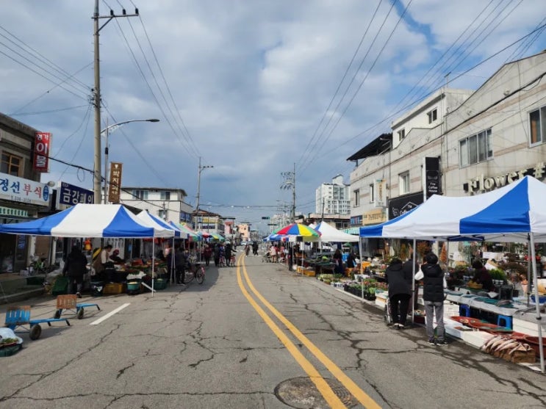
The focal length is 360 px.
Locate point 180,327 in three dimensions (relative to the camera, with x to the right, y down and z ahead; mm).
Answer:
(-1992, 2641, 7797)

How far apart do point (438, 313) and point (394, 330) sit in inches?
50.5

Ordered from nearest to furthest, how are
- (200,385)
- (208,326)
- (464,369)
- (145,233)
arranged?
(200,385), (464,369), (208,326), (145,233)

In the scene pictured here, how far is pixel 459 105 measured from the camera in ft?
64.6

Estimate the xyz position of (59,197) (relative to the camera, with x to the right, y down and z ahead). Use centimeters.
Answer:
(-1204, -37, 2041)

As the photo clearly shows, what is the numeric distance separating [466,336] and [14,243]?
69.4 ft

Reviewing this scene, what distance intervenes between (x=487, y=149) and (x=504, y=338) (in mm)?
13888

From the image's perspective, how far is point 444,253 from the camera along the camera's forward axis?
20062 millimetres

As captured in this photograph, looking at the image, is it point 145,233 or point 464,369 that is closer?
point 464,369

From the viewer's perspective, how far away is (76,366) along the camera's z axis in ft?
17.3

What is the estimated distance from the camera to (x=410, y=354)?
6008 millimetres

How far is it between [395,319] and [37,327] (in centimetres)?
736

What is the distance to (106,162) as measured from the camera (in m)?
19.1

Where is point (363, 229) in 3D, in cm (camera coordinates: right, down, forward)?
(282, 78, 1130)

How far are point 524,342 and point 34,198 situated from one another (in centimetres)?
2072

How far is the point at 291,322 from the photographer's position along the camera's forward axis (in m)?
8.27

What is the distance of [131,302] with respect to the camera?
11.6 metres

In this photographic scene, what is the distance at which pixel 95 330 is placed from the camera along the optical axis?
24.9 ft

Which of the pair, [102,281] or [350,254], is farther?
[350,254]

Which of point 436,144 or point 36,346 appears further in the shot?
point 436,144

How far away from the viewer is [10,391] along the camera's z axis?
4.32 metres

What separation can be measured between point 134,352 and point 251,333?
2212mm

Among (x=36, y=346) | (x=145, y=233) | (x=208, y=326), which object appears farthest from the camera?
(x=145, y=233)
